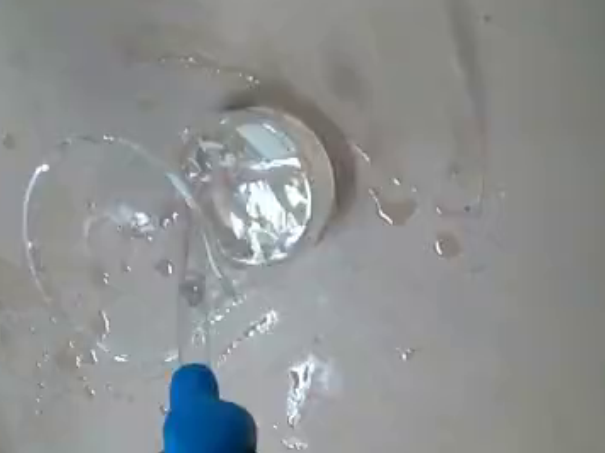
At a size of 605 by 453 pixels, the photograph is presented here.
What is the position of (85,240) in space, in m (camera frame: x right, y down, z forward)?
(-0.139, 0.009, 0.412)

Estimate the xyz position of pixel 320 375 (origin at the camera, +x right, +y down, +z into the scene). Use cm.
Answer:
(1.0, 8.3, 36.4)

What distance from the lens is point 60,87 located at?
0.388 m

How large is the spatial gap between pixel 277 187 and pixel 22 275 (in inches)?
8.59

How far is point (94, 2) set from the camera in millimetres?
361

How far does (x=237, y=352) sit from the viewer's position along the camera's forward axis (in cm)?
38.4

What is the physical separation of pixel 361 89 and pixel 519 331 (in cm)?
13.4

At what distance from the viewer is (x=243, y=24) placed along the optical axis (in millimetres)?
328

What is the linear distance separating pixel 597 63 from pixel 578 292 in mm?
97

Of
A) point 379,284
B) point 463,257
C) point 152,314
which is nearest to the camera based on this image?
point 463,257

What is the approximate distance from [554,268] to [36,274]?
328 mm

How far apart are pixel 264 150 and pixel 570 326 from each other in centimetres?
16.7

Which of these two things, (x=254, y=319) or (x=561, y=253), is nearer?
(x=561, y=253)

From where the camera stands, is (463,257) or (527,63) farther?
(463,257)

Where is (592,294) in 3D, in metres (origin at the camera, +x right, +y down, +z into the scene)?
(0.125, 0.030, 0.294)

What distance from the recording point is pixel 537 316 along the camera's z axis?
306 mm

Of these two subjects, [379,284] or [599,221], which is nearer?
[599,221]

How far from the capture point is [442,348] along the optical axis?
12.99 inches

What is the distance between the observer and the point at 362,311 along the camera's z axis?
0.342 m

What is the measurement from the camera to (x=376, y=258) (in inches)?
13.07

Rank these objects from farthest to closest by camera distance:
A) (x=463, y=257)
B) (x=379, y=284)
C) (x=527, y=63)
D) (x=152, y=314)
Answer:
(x=152, y=314)
(x=379, y=284)
(x=463, y=257)
(x=527, y=63)

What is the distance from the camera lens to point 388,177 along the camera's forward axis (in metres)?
0.318

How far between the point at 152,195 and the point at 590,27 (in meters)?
0.237
